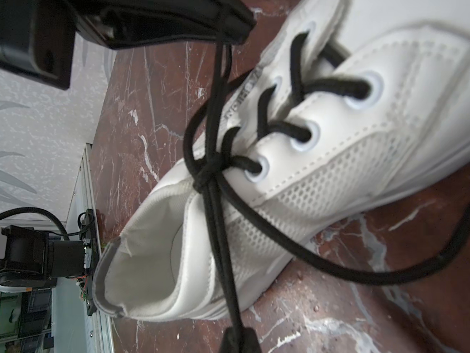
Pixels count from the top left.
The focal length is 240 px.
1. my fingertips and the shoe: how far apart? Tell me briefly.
About 0.101 m from the shoe.
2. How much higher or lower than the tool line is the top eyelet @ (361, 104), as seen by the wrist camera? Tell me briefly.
Move 0.079 m up.
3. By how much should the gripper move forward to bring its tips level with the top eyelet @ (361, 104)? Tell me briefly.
Estimated 0.011 m.
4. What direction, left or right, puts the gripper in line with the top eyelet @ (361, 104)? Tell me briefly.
Pretty sure it's right.
